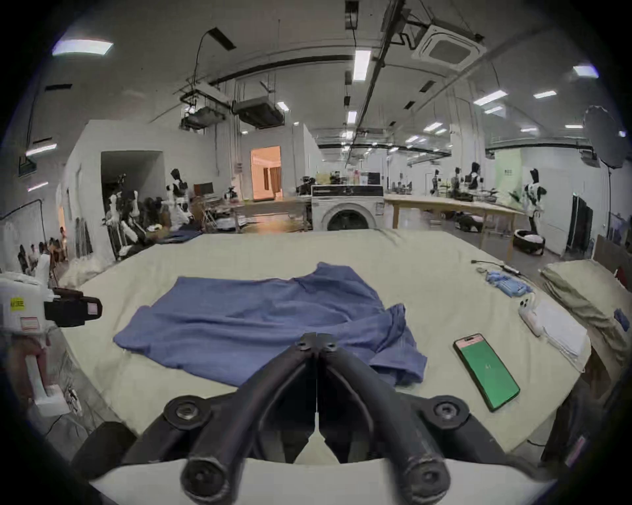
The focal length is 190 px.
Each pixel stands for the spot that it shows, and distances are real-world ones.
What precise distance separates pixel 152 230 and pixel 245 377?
3469 millimetres

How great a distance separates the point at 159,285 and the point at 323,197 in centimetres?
125.4

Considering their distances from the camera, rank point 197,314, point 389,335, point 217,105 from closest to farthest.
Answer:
point 389,335 → point 197,314 → point 217,105

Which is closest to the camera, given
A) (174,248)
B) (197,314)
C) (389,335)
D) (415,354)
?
(415,354)

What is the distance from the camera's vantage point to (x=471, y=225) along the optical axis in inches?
121.33

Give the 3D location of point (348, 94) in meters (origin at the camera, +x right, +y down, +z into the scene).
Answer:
(1.304, -6.387, 5.707)

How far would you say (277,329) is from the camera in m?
0.335

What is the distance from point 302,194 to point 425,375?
112.95 inches

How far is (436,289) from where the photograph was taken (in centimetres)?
44.3

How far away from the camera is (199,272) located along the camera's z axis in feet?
1.997

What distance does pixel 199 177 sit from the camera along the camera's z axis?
4863 millimetres

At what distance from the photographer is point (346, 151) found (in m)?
7.087

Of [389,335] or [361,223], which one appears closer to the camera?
[389,335]

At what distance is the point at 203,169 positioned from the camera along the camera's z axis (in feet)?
16.330

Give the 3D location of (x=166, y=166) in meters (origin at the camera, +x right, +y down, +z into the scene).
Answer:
(-3.966, -2.279, 3.566)

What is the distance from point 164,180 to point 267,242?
4909 millimetres

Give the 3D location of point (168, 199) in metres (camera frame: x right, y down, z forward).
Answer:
(-3.059, -1.107, 2.989)

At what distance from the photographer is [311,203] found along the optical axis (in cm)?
148.2

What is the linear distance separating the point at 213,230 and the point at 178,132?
3333 millimetres

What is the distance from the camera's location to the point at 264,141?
571.5 cm

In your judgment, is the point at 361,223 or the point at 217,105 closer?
the point at 361,223

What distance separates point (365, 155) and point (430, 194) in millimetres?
3169

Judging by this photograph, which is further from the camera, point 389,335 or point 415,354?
point 389,335
